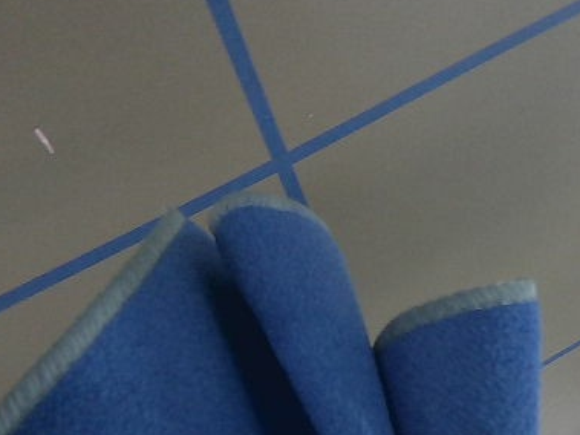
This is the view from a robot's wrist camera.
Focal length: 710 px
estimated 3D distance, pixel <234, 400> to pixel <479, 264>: 47.2 centimetres
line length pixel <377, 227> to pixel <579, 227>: 21.0 centimetres
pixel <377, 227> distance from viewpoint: 48.2 centimetres
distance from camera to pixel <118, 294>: 10.9 centimetres
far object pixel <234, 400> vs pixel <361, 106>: pixel <361, 106>
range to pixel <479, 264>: 55.7 centimetres
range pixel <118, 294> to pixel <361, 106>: 32.3 centimetres
